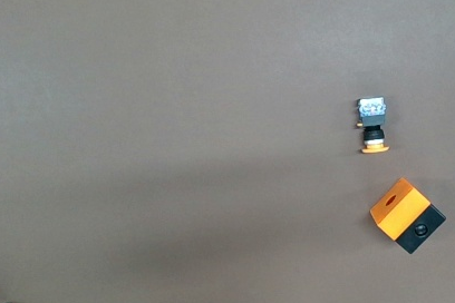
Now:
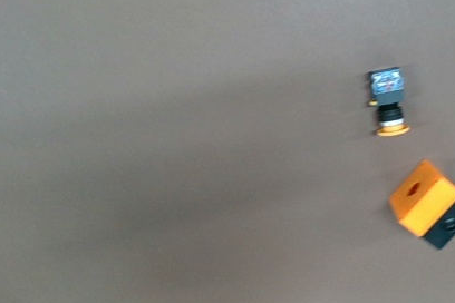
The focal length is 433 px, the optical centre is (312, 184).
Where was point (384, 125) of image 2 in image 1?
[367, 143]
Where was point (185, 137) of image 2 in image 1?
[198, 143]
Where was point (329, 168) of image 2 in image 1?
[319, 179]
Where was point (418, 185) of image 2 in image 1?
[395, 197]
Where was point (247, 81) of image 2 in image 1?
[255, 100]
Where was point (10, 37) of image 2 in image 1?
[62, 49]
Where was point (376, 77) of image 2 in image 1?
[363, 103]
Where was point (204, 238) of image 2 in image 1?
[204, 236]
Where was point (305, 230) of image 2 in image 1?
[294, 234]
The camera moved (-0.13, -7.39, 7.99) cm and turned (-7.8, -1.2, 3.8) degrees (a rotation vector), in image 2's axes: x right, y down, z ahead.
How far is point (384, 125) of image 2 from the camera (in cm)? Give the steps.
In image 1: (367, 143)
Lens distortion: small
Without the rotation = (367, 143) rotated by (7.8, 1.2, -3.8) degrees = (373, 78)
Shift in y = 78 - 125 = -47 px
Pixels from centre = 78 - 184 = -106 px
Depth = (focal length * move down - pixels from centre * move ahead) / shift = (433 * (-7.39) - (-106) * 7.99) / (-47) = (-3199.87 - (-846.94)) / (-47) = -2352.93 / (-47) = 50.1 cm
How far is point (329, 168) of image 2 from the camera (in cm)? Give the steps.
In image 1: (319, 179)
Lens distortion: small
Without the rotation = (319, 179) rotated by (7.8, 1.2, -3.8) degrees = (326, 119)
Shift in y = 119 - 168 = -49 px
Pixels from centre = 119 - 184 = -65 px
Depth = (focal length * move down - pixels from centre * move ahead) / shift = (433 * (-7.39) - (-65) * 7.99) / (-49) = (-3199.87 - (-519.35)) / (-49) = -2680.52 / (-49) = 54.7 cm
